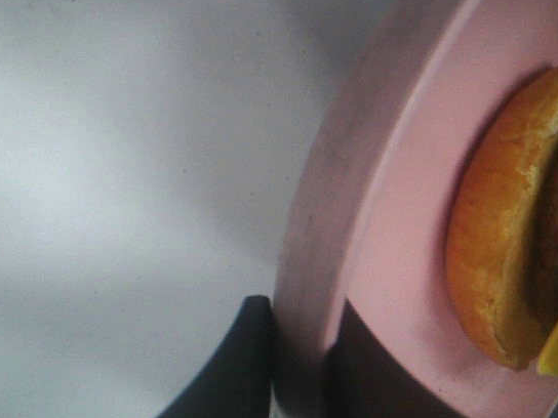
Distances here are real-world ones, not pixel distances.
The spot at (247, 163) and the spot at (241, 284): distance?
Answer: 0.058 m
How long would a straight line from the spot at (367, 99) to the burger @ (515, 238) be?
Answer: 0.080 m
What's the camera's distance to the burger @ (515, 238)?
Answer: 0.143 m
In terms of distance to the camera, which is greater: the spot at (483, 138) or the spot at (367, 99)?
Answer: the spot at (483, 138)
Work out how far the spot at (122, 176) is from the camera's viewpoint.
Answer: 0.199 m
More than 0.1 m between the camera and the spot at (241, 284)? Answer yes or no.
Answer: yes
How much further from the camera does the spot at (299, 37) appear to be than the spot at (337, 230)?
Answer: 0.145 m
What's the z-distance of the spot at (247, 163) from the camera?
Answer: 0.229 m
